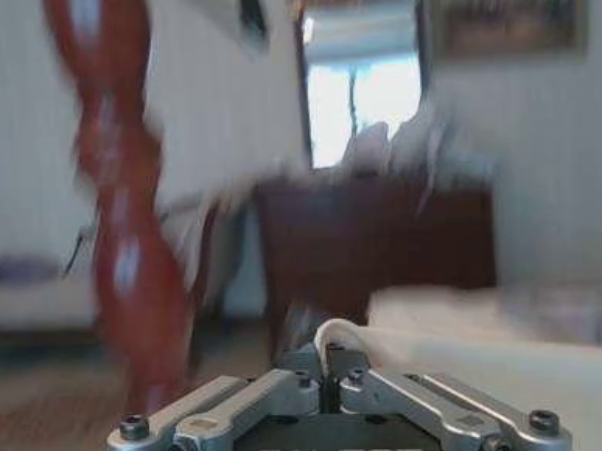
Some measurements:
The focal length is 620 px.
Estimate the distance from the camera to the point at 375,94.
around 3.37 m
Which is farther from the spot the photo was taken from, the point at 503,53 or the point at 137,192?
the point at 503,53
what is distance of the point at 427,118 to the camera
around 2.99 m
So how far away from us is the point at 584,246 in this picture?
around 3.39 m
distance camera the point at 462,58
around 3.32 m
